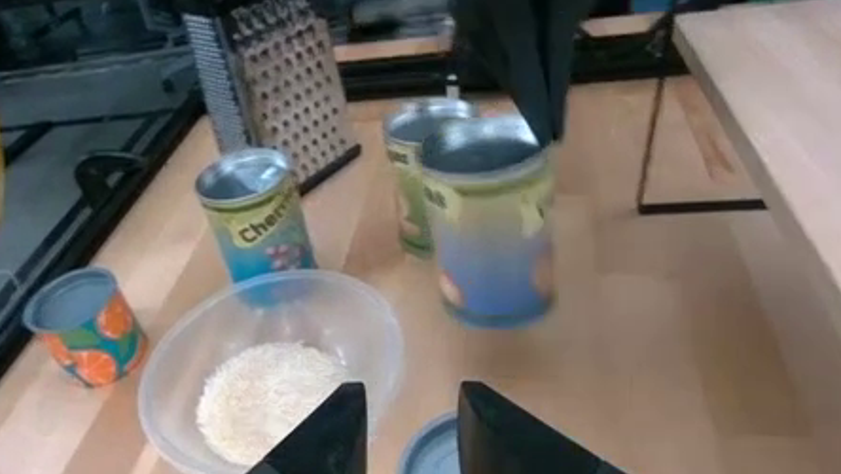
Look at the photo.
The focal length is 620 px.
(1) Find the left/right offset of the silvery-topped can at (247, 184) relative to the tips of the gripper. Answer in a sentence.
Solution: With respect to the gripper tips, the lateral displacement of the silvery-topped can at (247, 184) is 8.4 centimeters to the left.
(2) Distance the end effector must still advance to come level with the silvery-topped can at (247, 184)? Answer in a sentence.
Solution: For the fingertips to be even with the silvery-topped can at (247, 184), the arm must advance 33.2 centimeters.
